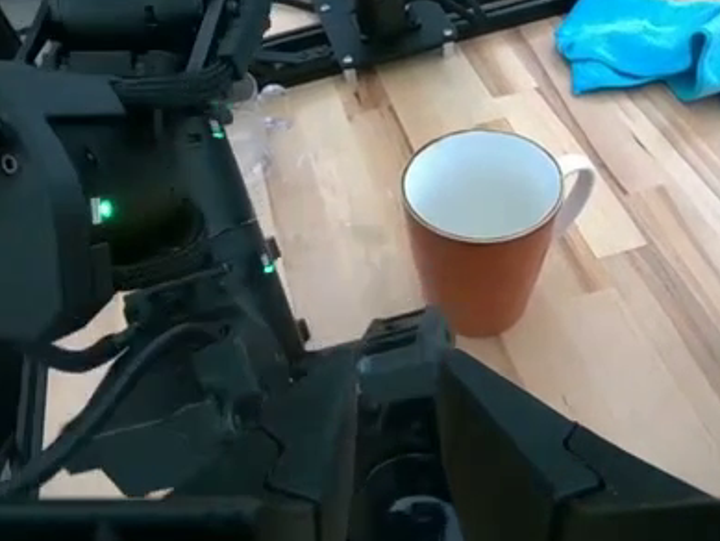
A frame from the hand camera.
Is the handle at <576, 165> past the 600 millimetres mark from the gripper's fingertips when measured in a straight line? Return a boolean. false
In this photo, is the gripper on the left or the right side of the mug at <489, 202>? left
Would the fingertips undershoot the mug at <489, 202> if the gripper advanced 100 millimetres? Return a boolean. true
